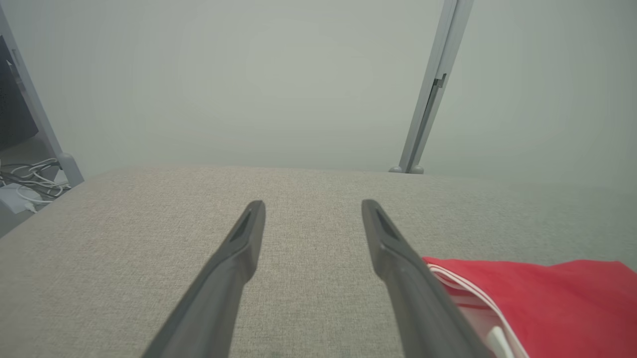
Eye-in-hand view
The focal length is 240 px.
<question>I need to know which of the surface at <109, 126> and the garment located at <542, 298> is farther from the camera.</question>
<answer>Measured from the camera, the farther of the surface at <109, 126> and the garment located at <542, 298> is the surface at <109, 126>.</answer>
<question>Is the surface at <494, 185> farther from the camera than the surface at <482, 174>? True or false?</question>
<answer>false</answer>
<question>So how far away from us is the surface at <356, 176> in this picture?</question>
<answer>The distance between the camera and the surface at <356, 176> comes out to 400 mm.</answer>
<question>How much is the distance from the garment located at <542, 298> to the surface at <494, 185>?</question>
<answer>The distance from the garment located at <542, 298> to the surface at <494, 185> is 292 mm.</answer>
